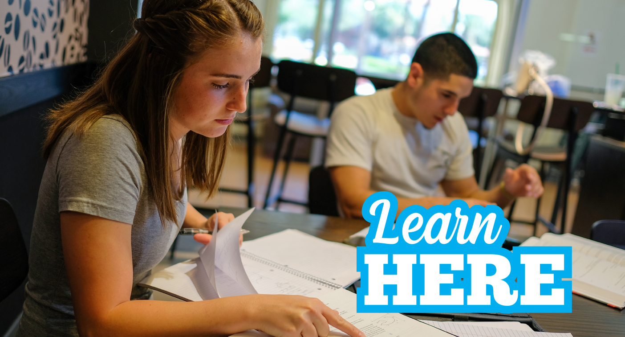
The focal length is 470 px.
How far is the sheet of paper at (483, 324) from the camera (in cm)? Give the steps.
Edges: (425, 322), (530, 327)
Real size ≈ 19.3 cm
Size in pixels = √((530 - 425)² + (327 - 322)²) = 105 px
Distance = focal length · real size / size in pixels = 470 · 19.3 / 105 = 86.4 cm
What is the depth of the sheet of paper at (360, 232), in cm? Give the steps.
Edges: (349, 237), (369, 227)
Real size ≈ 6.2 cm
Size in pixels = √((369 - 349)² + (237 - 227)²) = 22 px
Distance = focal length · real size / size in pixels = 470 · 6.2 / 22 = 132.5 cm
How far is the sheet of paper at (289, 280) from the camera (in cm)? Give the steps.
Edges: (244, 266), (340, 287)
Real size ≈ 20.4 cm
Size in pixels = √((340 - 244)² + (287 - 266)²) = 98 px
Distance = focal length · real size / size in pixels = 470 · 20.4 / 98 = 97.8 cm
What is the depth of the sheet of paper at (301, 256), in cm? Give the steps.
Edges: (248, 241), (356, 280)
Real size ≈ 27.5 cm
Size in pixels = √((356 - 248)² + (280 - 241)²) = 115 px
Distance = focal length · real size / size in pixels = 470 · 27.5 / 115 = 112.4 cm
